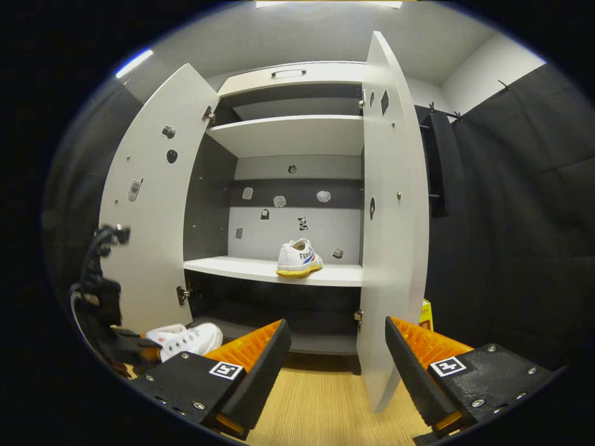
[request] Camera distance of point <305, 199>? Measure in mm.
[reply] 720 mm
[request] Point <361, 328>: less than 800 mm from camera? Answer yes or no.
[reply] yes
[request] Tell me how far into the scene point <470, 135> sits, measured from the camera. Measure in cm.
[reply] 67.4 cm
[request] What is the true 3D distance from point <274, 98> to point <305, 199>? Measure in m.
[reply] 0.444 m
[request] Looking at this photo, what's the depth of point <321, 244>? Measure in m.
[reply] 0.694 m
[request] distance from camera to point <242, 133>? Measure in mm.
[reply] 563 mm
